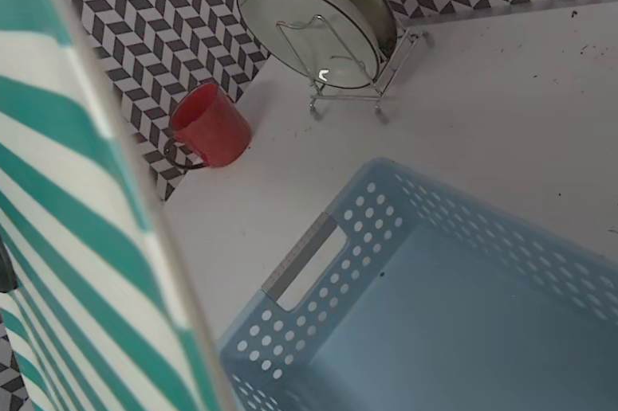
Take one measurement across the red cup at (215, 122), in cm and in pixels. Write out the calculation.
True span ≈ 7.7 cm
Edges: (189, 149), (233, 105)
Span in pixels = √((233 - 189)² + (149 - 105)²) = 62 px
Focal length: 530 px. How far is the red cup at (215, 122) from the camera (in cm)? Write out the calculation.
Distance = focal length × true span / span in pixels = 530 × 7.7 / 62 = 65.8 cm
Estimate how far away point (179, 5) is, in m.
0.830
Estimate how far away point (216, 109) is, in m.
0.674
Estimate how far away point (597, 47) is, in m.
0.480
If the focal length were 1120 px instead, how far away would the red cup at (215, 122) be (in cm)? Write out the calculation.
Distance = focal length × true span / span in pixels = 1120 × 7.7 / 62 = 139.1 cm
